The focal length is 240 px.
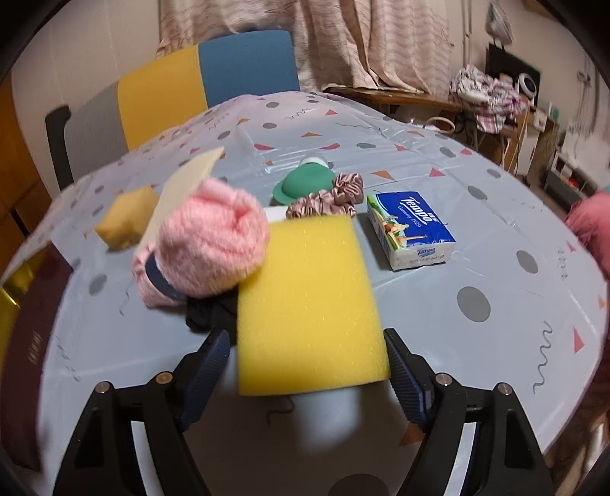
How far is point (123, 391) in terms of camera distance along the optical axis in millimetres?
60

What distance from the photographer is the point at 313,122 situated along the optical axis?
0.40 metres

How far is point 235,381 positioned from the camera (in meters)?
0.12

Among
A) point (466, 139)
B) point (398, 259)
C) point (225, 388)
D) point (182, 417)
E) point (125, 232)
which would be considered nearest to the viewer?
point (182, 417)

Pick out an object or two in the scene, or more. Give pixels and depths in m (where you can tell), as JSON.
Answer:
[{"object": "blue band", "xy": [161, 280]}, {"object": "green cap", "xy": [302, 185], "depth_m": 0.210}, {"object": "yellow sponge", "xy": [309, 305], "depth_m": 0.110}, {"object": "Tempo tissue pack", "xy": [412, 228], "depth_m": 0.160}]

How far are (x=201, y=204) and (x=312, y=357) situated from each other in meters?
0.08

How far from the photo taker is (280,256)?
0.13 m

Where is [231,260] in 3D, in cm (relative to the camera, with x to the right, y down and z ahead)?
(-3.2, -0.3, 10.1)

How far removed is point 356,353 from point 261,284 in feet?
0.19

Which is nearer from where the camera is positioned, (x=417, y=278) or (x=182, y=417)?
(x=182, y=417)

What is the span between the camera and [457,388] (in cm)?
6.3

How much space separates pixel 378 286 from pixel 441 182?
20.1 centimetres

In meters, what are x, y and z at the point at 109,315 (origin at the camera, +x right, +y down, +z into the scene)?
(-0.177, 0.045, 0.157)

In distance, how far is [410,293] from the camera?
6.06 inches

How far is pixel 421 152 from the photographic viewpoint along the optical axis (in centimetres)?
31.5

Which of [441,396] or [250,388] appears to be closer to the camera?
[441,396]

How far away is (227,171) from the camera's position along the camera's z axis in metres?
0.31

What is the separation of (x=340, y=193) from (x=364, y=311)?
0.330ft
